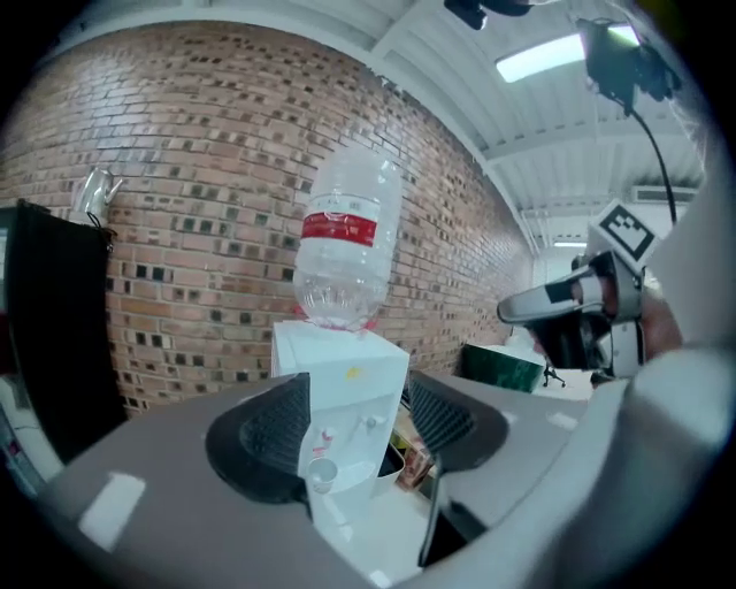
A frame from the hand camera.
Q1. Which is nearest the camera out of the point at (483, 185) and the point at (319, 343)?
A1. the point at (319, 343)

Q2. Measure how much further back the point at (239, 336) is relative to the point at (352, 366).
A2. 22.3 cm

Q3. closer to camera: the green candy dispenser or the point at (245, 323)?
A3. no green candy dispenser in view

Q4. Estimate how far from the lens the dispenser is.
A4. 31.5 cm

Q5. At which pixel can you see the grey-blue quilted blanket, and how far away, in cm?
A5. not found

